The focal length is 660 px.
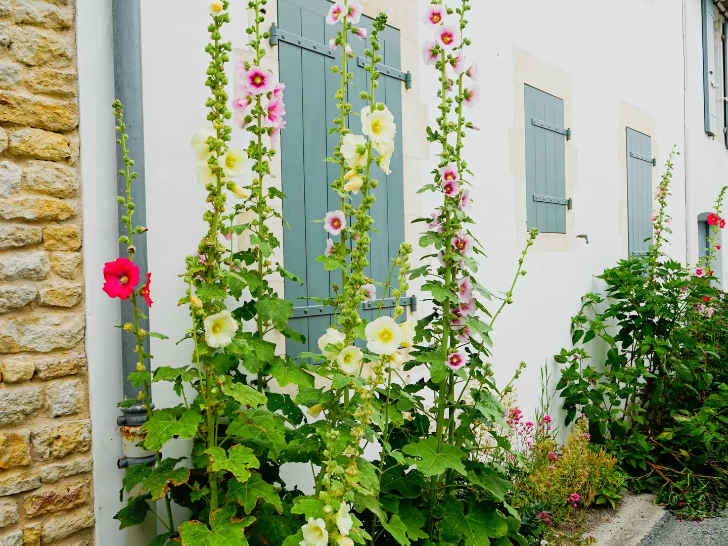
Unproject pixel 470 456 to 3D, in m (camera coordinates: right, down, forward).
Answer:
(0.58, 0.99, 3.56)

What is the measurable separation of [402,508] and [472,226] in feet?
6.74

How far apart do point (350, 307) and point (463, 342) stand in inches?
77.9

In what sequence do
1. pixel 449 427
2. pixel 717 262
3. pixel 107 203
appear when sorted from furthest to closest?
pixel 717 262 > pixel 449 427 > pixel 107 203

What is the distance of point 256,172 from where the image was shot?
263 centimetres

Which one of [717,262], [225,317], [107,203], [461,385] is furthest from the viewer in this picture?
[717,262]

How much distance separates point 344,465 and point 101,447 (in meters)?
0.89

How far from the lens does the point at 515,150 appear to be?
187 inches

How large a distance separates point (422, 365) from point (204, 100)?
1.88 meters

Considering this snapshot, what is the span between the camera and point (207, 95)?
104 inches

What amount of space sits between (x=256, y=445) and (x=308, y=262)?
100 cm

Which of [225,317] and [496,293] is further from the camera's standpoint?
[496,293]

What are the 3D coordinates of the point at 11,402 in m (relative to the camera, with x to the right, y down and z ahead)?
(-1.12, 0.41, 2.13)

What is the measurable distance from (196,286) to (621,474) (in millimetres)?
3824

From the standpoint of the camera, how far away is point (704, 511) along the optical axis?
445 centimetres

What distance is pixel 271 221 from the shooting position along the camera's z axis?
2.87 m

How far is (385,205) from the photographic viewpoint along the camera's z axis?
3.48 metres

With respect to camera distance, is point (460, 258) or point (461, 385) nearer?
point (460, 258)

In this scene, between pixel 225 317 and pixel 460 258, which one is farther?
pixel 460 258

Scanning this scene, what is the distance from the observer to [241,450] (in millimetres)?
1983

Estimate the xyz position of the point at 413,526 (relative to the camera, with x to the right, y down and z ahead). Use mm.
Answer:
(187, 960, 2502)

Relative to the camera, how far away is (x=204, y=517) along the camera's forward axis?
2.14m

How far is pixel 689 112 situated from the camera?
8.28 metres
